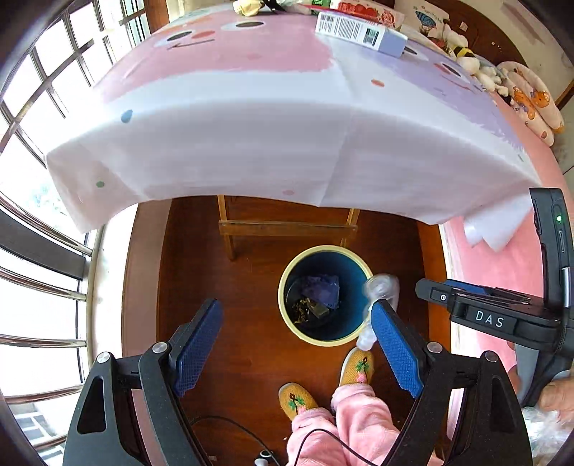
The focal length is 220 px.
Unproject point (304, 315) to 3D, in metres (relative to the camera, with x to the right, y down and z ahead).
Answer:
(0.020, 0.222, 0.688)

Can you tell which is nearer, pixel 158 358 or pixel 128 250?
pixel 158 358

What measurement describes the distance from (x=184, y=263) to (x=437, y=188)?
0.82m

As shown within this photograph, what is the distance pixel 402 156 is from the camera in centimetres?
19.7

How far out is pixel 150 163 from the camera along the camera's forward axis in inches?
7.40

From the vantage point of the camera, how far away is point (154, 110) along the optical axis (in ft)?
0.50

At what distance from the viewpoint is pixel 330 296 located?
0.71m

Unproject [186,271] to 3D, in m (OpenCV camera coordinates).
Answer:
(-0.419, 0.098, 0.758)

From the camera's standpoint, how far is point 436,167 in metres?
0.20

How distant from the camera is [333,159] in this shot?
0.21m

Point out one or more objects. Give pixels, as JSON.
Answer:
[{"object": "box", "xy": [358, 30]}, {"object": "bottle", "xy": [382, 286]}]

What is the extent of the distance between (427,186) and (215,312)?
0.863ft

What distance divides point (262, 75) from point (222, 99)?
0.05 meters

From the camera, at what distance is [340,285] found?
72.1 centimetres

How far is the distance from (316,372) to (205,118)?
31.20 inches

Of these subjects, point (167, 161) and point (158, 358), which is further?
point (167, 161)

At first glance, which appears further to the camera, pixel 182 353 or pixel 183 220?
pixel 183 220

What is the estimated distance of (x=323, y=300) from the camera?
706mm
